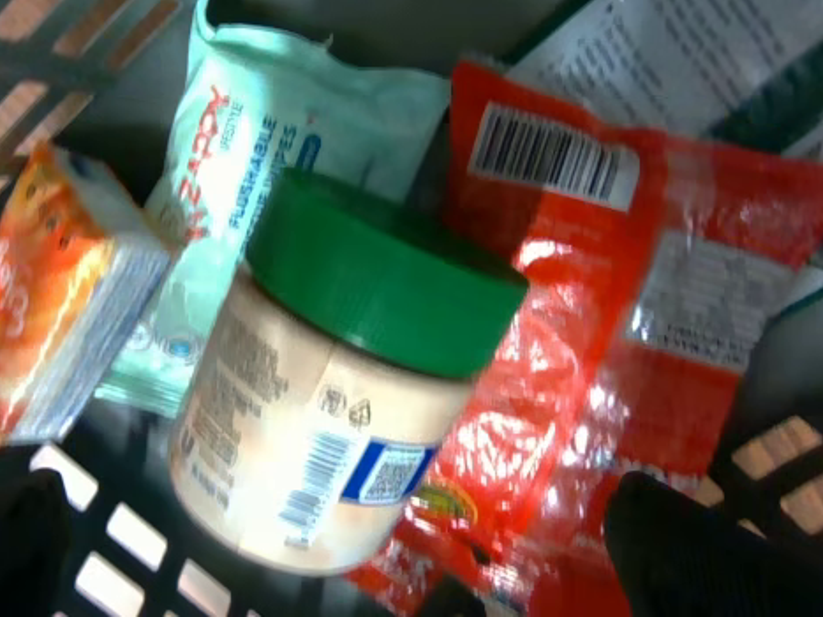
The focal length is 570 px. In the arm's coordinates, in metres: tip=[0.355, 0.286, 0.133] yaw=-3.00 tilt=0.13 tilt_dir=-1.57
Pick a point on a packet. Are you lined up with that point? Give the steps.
Packet: pixel (73, 263)
Going straight down, the gripper lands at: (328, 427)
Offset right in the picture ≈ -0.064 m
Offset up in the picture ≈ 0.025 m
Picture right, in the arm's axes = (cos(yaw), sin(yaw)) = (cos(-3.00), sin(-3.00)) = (-0.990, -0.141)
Picture up, in the arm's axes = (-sin(yaw), cos(yaw)) = (0.141, -0.990)
Move = offset right × picture right + offset up × picture up = -0.064 × (-0.990, -0.141) + 0.025 × (0.141, -0.990) = (0.067, -0.016) m
New position = tip + move = (0.355, 0.286) + (0.067, -0.016) = (0.422, 0.270) m
Distance to move = √(0.067² + (-0.016)²) = 0.069 m
Lined up (within 0.02 m)? 0.069 ≥ 0.02, so no
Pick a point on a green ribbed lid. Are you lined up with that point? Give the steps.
Green ribbed lid: pixel (358, 263)
Going straight down, the gripper lands at: (328, 427)
Offset right in the picture ≈ 0.006 m
Offset up in the picture ≈ 0.034 m
Picture right, in the arm's axes = (cos(yaw), sin(yaw)) = (cos(-3.00), sin(-3.00)) = (-0.990, -0.141)
Picture up, in the arm's axes = (-sin(yaw), cos(yaw)) = (0.141, -0.990)
Move = offset right × picture right + offset up × picture up = 0.006 × (-0.990, -0.141) + 0.034 × (0.141, -0.990) = (-0.001, -0.035) m
New position = tip + move = (0.355, 0.286) + (-0.001, -0.035) = (0.354, 0.251) m
Distance to move = √((-0.001)² + (-0.035)²) = 0.035 m
Lined up (within 0.02 m)? 0.035 ≥ 0.02, so no
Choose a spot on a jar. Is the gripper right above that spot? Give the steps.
Jar: pixel (370, 305)
Going straight down, the gripper lands at: (328, 427)
Offset right in the picture ≈ 0.009 m
Offset up in the picture ≈ 0.026 m
Picture right, in the arm's axes = (cos(yaw), sin(yaw)) = (cos(-3.00), sin(-3.00)) = (-0.990, -0.141)
Picture up, in the arm's axes = (-sin(yaw), cos(yaw)) = (0.141, -0.990)
Move = offset right × picture right + offset up × picture up = 0.009 × (-0.990, -0.141) + 0.026 × (0.141, -0.990) = (-0.005, -0.027) m
New position = tip + move = (0.355, 0.286) + (-0.005, -0.027) = (0.350, 0.259) m
Distance to move = √((-0.005)² + (-0.027)²) = 0.027 m
Lined up (within 0.02 m)? 0.027 ≥ 0.02, so no
